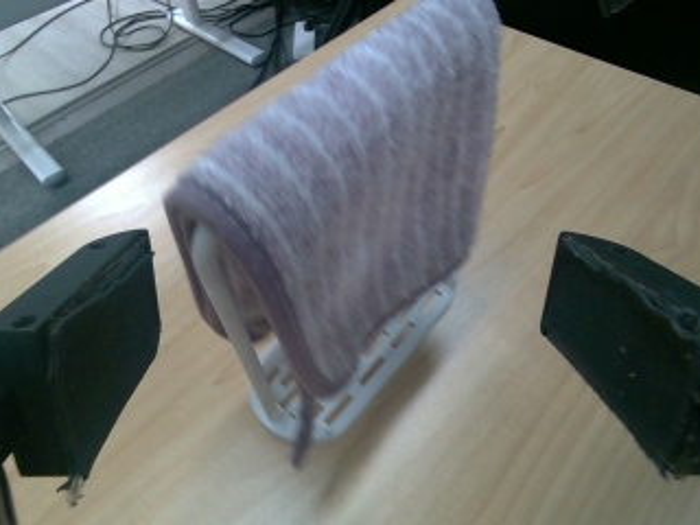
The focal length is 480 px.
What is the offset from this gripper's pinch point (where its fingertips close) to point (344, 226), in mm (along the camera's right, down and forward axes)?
(-5, -14, 51)

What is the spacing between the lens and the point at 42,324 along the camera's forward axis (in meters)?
0.063

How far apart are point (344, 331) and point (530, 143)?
30.3 centimetres

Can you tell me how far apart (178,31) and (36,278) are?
168.8cm

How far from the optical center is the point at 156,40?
1.692 m

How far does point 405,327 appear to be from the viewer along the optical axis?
0.313m

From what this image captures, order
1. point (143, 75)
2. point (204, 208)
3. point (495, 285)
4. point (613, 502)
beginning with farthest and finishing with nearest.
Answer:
point (143, 75) → point (495, 285) → point (613, 502) → point (204, 208)

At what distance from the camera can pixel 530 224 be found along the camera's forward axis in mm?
366

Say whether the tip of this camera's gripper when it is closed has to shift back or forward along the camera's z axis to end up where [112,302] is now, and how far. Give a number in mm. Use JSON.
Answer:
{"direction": "back", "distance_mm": 34}

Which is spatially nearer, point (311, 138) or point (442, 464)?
point (311, 138)

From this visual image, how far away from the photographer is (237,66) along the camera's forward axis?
1600 mm

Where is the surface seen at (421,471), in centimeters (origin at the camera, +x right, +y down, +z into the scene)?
(3.9, 11.5, 26.4)

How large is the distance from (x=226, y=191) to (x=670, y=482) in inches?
11.00

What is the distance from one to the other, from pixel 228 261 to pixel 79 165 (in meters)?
1.402

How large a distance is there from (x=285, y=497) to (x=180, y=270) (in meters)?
0.174

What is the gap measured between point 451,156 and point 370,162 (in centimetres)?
5.2

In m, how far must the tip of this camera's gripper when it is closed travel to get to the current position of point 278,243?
0.040

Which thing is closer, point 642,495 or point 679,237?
point 642,495

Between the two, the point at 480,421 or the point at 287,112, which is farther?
the point at 480,421

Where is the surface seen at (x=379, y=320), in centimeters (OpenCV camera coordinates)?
(1.3, 2.7, 22.1)

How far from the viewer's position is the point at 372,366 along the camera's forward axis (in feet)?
0.974

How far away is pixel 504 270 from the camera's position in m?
0.342

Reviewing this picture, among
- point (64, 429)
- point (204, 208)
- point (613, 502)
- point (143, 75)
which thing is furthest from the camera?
point (143, 75)

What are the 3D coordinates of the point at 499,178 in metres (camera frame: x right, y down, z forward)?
(0.121, -0.069, 0.393)

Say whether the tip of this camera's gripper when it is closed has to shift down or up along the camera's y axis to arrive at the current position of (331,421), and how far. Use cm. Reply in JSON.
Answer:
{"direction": "down", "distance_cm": 9.0}

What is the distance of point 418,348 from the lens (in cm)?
30.7

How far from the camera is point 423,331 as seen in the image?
12.25 inches
